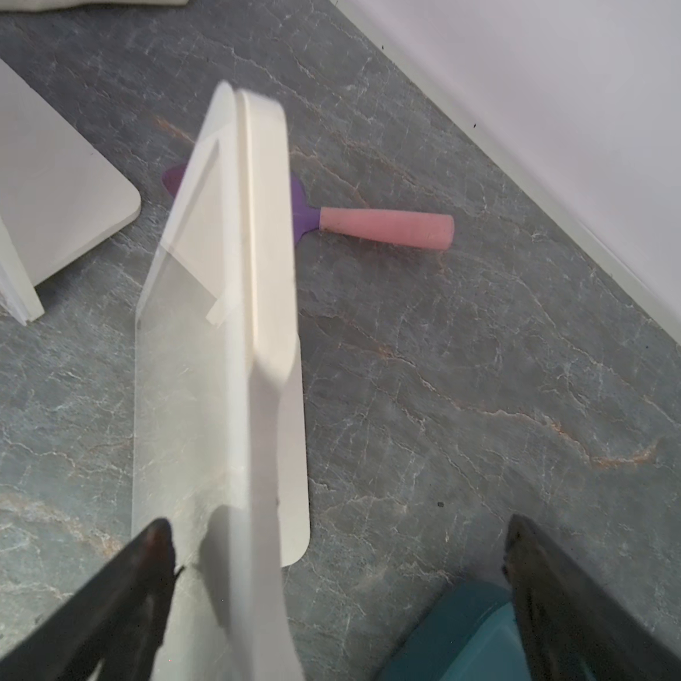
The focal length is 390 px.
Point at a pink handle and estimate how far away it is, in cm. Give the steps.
Pixel: (418, 230)
Edges: (320, 221), (453, 233)
Size in pixels = √((453 - 320)² + (233 - 221)²) = 134 px
Actual size ≈ 10.1 cm
Distance from the camera = focal length × actual size / size in pixels = 390 × 10.1 / 134 = 29.4 cm
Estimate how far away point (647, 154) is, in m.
0.302
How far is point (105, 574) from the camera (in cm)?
7.4
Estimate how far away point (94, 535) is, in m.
0.231
